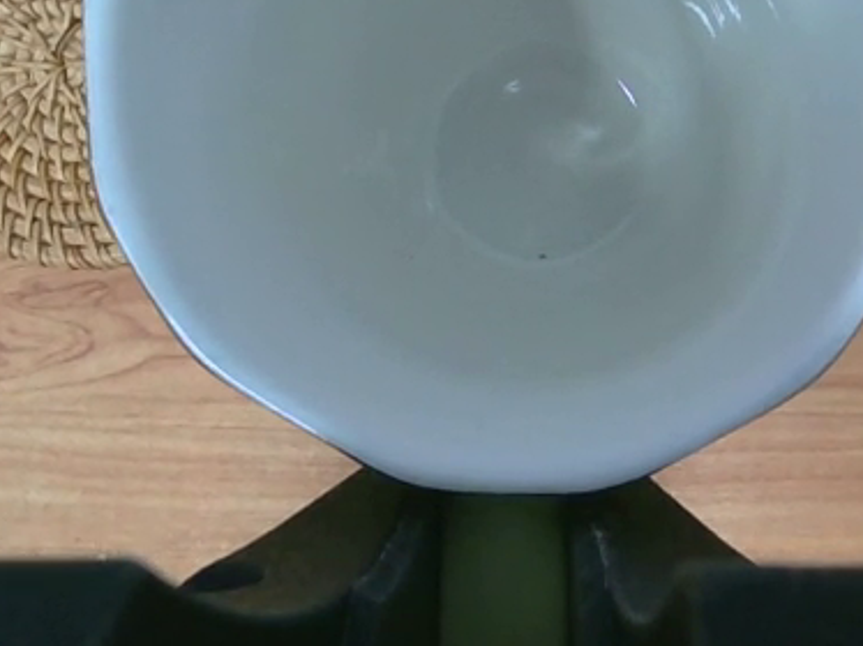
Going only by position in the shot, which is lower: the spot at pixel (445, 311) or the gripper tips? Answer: the gripper tips
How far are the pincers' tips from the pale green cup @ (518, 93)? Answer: 2.2 inches
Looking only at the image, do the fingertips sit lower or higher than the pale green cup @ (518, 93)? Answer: lower
